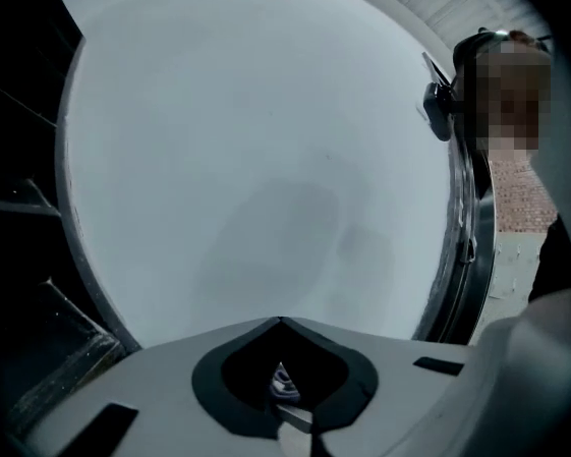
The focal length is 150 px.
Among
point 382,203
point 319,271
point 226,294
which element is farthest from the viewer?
point 382,203

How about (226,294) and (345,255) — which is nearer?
(226,294)

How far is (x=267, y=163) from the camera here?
0.268 metres

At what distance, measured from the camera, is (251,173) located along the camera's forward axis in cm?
25.9

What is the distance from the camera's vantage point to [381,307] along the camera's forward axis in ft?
1.099

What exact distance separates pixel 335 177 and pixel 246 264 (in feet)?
0.802

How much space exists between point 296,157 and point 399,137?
0.394 meters

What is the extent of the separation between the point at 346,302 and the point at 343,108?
0.473 m

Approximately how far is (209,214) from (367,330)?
1.469ft

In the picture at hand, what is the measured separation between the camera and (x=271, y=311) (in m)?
0.259

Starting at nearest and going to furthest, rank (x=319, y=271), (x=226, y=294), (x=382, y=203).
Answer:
(x=226, y=294)
(x=319, y=271)
(x=382, y=203)

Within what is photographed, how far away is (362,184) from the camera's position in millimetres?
328

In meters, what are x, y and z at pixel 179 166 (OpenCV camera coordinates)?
(-0.180, -0.108, 0.223)

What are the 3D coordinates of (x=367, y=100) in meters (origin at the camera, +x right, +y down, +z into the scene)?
(0.255, -0.396, 0.365)

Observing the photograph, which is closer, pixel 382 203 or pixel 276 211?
pixel 276 211

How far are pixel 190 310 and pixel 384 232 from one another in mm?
442

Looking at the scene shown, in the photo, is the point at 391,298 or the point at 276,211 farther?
the point at 391,298

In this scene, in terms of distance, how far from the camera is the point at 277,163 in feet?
0.895

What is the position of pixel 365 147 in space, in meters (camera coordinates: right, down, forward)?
(0.203, -0.206, 0.341)

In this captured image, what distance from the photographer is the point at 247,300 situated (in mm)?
249

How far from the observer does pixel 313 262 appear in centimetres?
28.5

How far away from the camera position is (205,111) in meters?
0.236

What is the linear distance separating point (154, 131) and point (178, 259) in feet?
0.797
